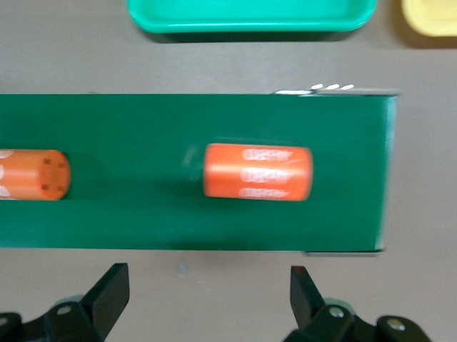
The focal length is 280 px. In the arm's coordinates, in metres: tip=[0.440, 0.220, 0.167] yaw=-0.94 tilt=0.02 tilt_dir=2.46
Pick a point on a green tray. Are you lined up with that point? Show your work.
Green tray: at (133, 147)
Where the gripper would land: (220, 221)
Gap right in the image ~ -0.079 m
Gap up in the image ~ 0.072 m
Image right, in the arm's axes = (cos(yaw), sin(yaw)) = (cos(-0.94), sin(-0.94)) = (0.590, -0.808)
Image up, in the arm's axes = (-sin(yaw), cos(yaw)) = (0.808, 0.590)
Move = gap right * image right + gap up * image up = -0.079 * (0.590, -0.808) + 0.072 * (0.808, 0.590) = (0.012, 0.106) m
New position = tip + move = (0.440, 0.220) + (0.012, 0.106) = (0.452, 0.326) m
Length of the move = sqrt(0.012**2 + 0.106**2) = 0.107 m
Lined up (within 0.02 m)? 0.107 >= 0.02, so no
